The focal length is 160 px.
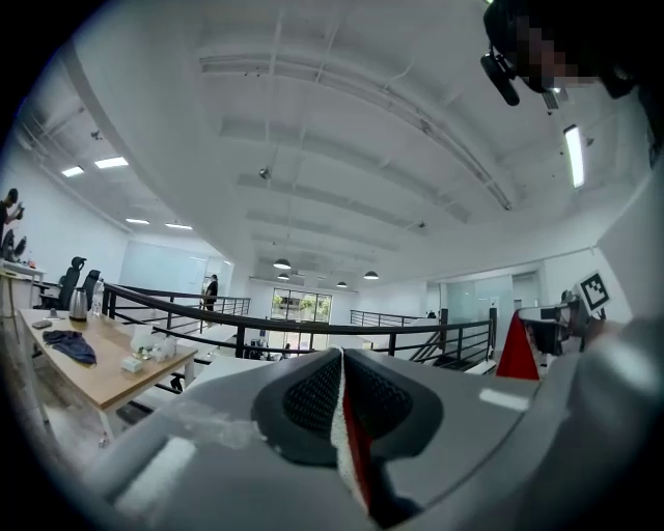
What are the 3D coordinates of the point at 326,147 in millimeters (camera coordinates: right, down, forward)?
(-182, -1992, 2163)

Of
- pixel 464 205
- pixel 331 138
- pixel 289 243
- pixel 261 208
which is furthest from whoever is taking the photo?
pixel 289 243

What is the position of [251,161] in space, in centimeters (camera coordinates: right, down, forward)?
(-168.2, -212.9, 247.0)

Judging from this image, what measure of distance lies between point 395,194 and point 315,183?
1.807m

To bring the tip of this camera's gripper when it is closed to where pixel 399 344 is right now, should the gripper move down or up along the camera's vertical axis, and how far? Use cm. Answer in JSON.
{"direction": "down", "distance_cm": 163.3}

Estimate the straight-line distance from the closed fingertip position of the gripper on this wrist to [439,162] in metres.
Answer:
3.213

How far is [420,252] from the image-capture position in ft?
16.042

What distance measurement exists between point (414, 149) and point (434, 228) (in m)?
3.018

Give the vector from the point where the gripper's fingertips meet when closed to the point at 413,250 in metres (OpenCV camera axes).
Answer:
(2.690, -0.735, 5.097)

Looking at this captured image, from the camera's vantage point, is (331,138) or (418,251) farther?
(418,251)

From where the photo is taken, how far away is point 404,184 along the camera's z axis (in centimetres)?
264.1

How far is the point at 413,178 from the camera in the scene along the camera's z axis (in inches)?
102.72

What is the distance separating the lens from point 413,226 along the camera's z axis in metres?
4.356

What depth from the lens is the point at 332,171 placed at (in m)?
2.791

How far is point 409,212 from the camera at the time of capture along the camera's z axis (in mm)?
3800

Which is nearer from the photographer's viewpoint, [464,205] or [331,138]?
[331,138]

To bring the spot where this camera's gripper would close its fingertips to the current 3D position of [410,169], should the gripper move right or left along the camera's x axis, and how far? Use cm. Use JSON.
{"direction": "right", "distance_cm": 131.5}

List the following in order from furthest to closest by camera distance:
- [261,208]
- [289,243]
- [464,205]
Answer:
1. [289,243]
2. [261,208]
3. [464,205]

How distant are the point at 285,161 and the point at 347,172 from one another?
1.201 metres

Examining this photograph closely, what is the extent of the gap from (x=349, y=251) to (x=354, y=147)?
14.961 ft

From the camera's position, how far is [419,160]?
2.146m

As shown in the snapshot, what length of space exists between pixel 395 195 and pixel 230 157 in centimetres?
357.3

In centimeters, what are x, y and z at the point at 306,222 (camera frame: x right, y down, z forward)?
(-97.6, -149.5, 476.5)

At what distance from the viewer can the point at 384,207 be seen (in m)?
3.792

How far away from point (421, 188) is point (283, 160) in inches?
109.54

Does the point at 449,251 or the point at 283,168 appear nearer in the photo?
the point at 283,168

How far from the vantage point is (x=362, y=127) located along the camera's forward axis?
69.29 inches
